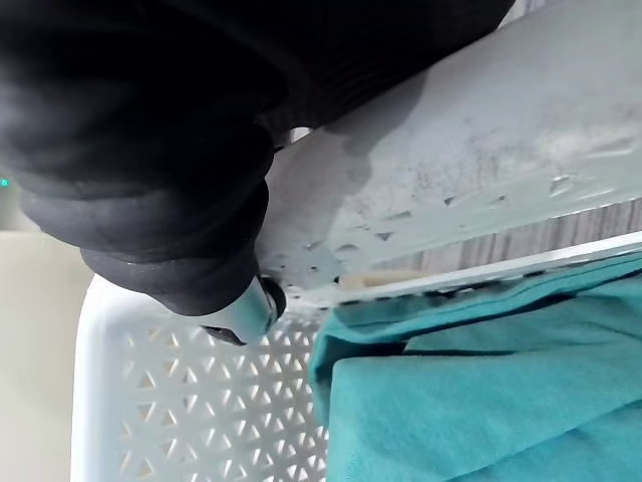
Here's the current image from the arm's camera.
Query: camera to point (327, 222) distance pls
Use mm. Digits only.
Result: 84
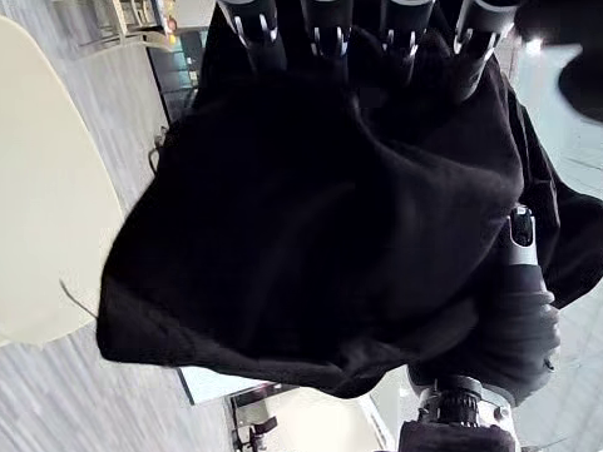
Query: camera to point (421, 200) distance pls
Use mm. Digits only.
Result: 115
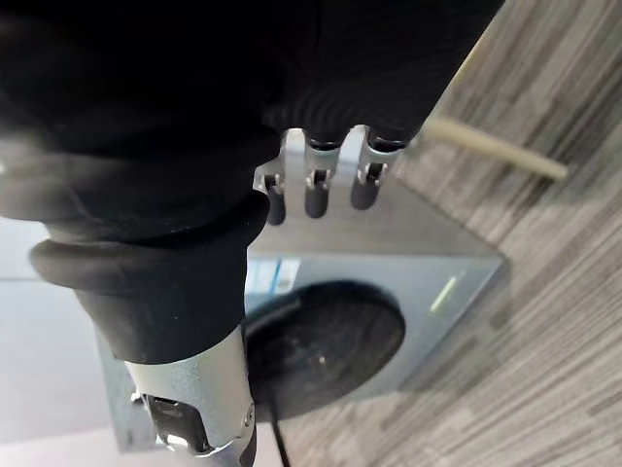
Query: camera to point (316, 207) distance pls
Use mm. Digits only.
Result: 196
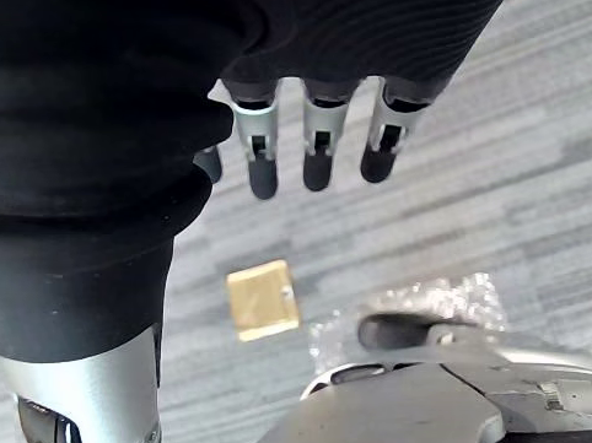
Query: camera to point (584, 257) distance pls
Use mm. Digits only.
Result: 524
